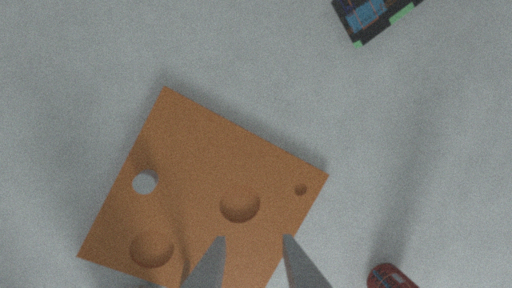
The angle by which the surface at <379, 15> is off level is 0°.
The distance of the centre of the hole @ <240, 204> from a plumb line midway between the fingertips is 6 centimeters.
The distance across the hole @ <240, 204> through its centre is 5 centimeters.
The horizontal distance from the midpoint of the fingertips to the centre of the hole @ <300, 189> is 10 centimeters.
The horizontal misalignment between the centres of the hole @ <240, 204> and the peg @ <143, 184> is 11 centimeters.
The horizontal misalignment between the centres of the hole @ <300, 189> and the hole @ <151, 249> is 19 centimeters.
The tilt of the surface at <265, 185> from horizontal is 0°.
